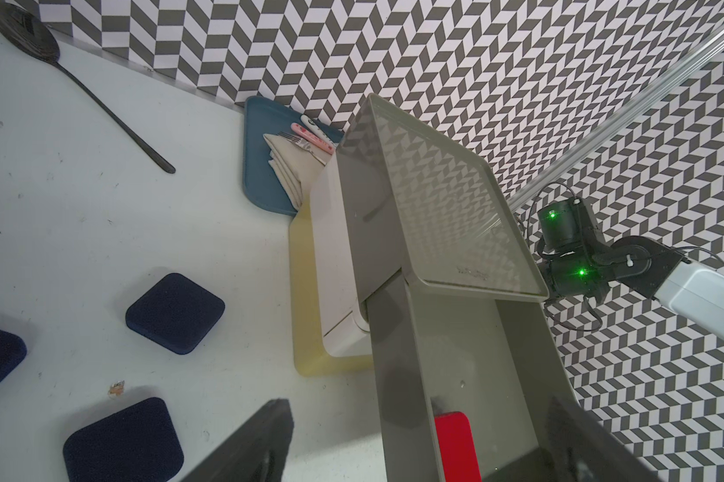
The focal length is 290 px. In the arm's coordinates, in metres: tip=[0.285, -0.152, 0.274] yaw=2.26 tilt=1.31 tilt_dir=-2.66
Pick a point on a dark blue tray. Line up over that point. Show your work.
Dark blue tray: pixel (262, 165)
Spot straight below the gripper: below the picture
Gap right in the picture ≈ -0.084 m
Gap up in the picture ≈ 0.334 m
Picture right, in the arm's axes = (cos(yaw), sin(yaw)) = (cos(2.26), sin(2.26)) = (-0.636, 0.772)
Picture up, in the arm's axes = (-sin(yaw), cos(yaw)) = (-0.772, -0.636)
Move = gap right × picture right + gap up × picture up = -0.084 × (-0.636, 0.772) + 0.334 × (-0.772, -0.636) = (-0.204, -0.277) m
Target = tip + move = (0.285, -0.152) + (-0.204, -0.277) = (0.081, -0.429) m
Distance to move = √((-0.204)² + (-0.277)²) = 0.344 m
Lined up already (within 0.02 m)? 0.344 ≥ 0.02, so no
